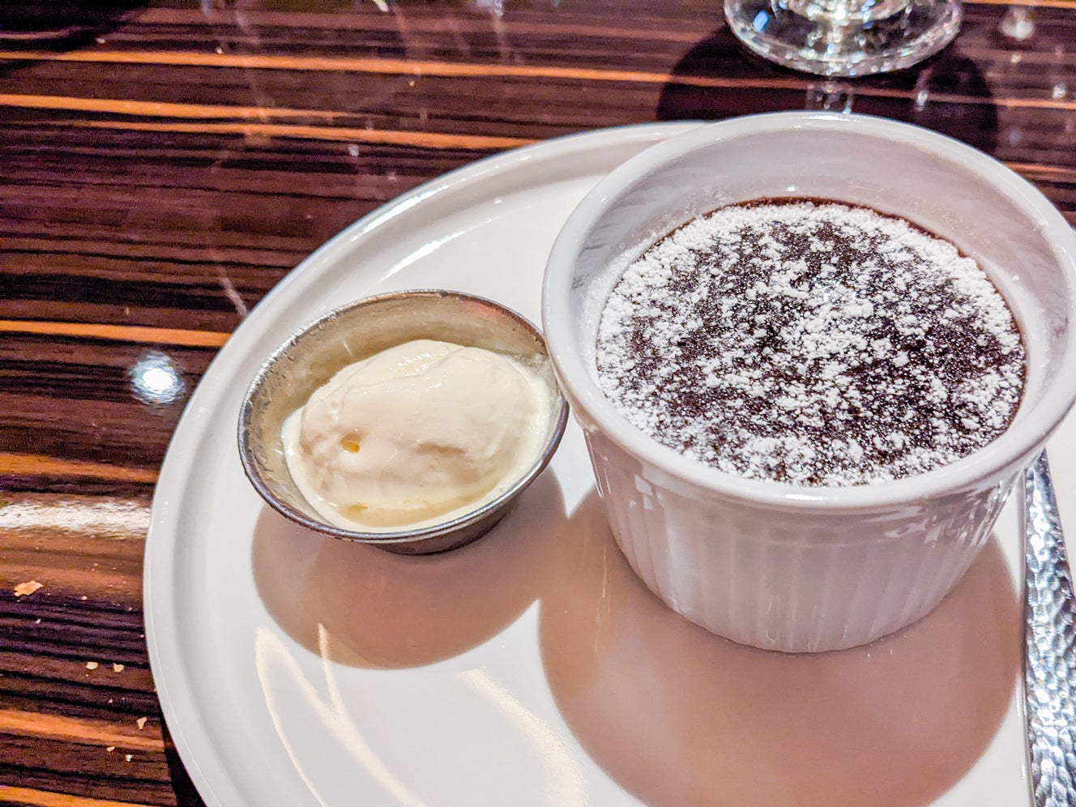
Q1. The small metal cup and the silver spoon: which of them is farther from the lens?
A1. The small metal cup.

Q2. How much distance separates the camera from the chocolate dessert? No need to be exact.
A2. Around 24 cm.

Q3. The silver spoon at (1061, 682) to the chocolate dessert at (809, 346), how far? No need to be exact.
A3. Around 7 cm.

Q4. Need depth of the scoop of vanilla ice cream from the camera. No need to be exact.
A4. Around 24 cm.

Q5. Point (228, 178) or point (622, 188), farther from camera?
A5. Point (228, 178).

Q6. How far is point (979, 284) from where the picture was taken? No need to be exact.
A6. Around 25 cm.

Q7. How far is point (817, 147) from me, looking through this camera? No need to be exact.
A7. Around 25 cm.

